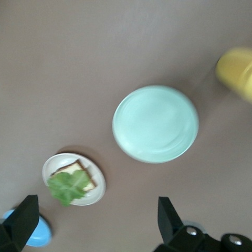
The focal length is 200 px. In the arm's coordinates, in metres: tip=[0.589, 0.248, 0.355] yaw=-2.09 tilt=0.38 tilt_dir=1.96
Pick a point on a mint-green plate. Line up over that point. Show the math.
Mint-green plate: at (155, 123)
Spot straight below the gripper: (143, 93)
Offset right in the image ≈ 0.035 m
Offset up in the image ≈ -0.077 m
Image right, in the arm's axes = (cos(yaw), sin(yaw)) = (cos(-2.09), sin(-2.09)) = (-0.496, -0.868)
Image up, in the arm's axes = (-sin(yaw), cos(yaw)) = (0.868, -0.496)
Move = offset right × image right + offset up × image up = 0.035 × (-0.496, -0.868) + (-0.077) × (0.868, -0.496) = (-0.084, 0.008) m
New position = tip + move = (0.589, 0.248) + (-0.084, 0.008) = (0.505, 0.256) m
Distance to move = √((-0.084)² + 0.008²) = 0.084 m
Lined up before moving (within 0.02 m)? 0.084 ≥ 0.02, so no
